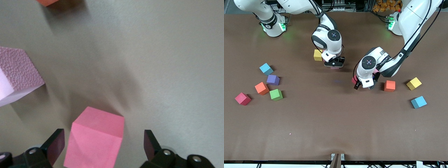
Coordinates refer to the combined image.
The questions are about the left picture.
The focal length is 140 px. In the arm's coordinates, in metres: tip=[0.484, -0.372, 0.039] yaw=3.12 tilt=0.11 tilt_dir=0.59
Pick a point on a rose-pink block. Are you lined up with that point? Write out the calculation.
Rose-pink block: at (95, 138)
Going straight down, the gripper lands at: (104, 136)
Error right in the image ~ -0.006 m
Error up in the image ~ 0.009 m
Image right, in the arm's axes = (cos(yaw), sin(yaw)) = (cos(3.12), sin(3.12)) = (-1.000, 0.022)
Image up, in the arm's axes = (-sin(yaw), cos(yaw)) = (-0.022, -1.000)
Move = error right * image right + error up * image up = -0.006 * (-1.000, 0.022) + 0.009 * (-0.022, -1.000) = (0.006, -0.009) m
Goal = tip + move = (0.484, -0.372) + (0.006, -0.009) = (0.490, -0.381) m
Distance to move = sqrt(0.006**2 + (-0.009)**2) = 0.011 m
Lined up (within 0.02 m)? 0.011 < 0.02, so yes
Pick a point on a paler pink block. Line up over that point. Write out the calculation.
Paler pink block: at (15, 75)
Going straight down, the gripper lands at: (104, 136)
Error right in the image ~ -0.106 m
Error up in the image ~ 0.076 m
Image right, in the arm's axes = (cos(yaw), sin(yaw)) = (cos(3.12), sin(3.12)) = (-1.000, 0.022)
Image up, in the arm's axes = (-sin(yaw), cos(yaw)) = (-0.022, -1.000)
Move = error right * image right + error up * image up = -0.106 * (-1.000, 0.022) + 0.076 * (-0.022, -1.000) = (0.104, -0.078) m
Goal = tip + move = (0.484, -0.372) + (0.104, -0.078) = (0.588, -0.450) m
Distance to move = sqrt(0.104**2 + (-0.078)**2) = 0.130 m
Lined up to begin with (within 0.02 m)? 0.130 >= 0.02, so no
